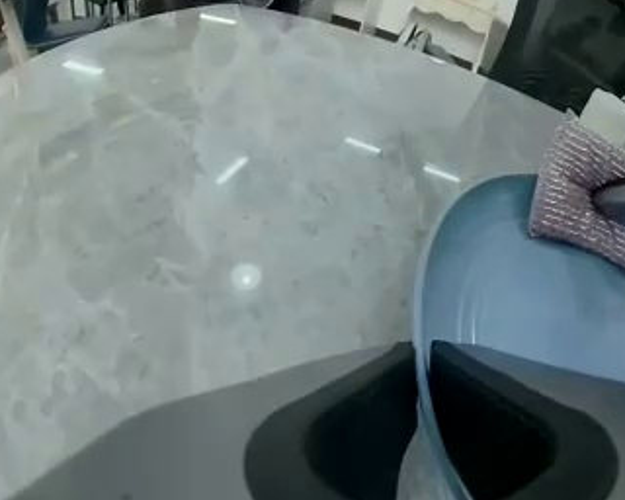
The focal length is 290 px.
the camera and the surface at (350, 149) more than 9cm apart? Yes
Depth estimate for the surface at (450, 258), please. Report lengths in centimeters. Roughly 13.7cm
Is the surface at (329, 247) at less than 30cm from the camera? Yes
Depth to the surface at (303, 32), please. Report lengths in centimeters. Roughly 40.2cm
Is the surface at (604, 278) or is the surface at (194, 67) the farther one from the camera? The surface at (194, 67)
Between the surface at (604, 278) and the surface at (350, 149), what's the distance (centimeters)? Roughly 21.1cm
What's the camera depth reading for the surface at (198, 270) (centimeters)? Roughly 14.9cm
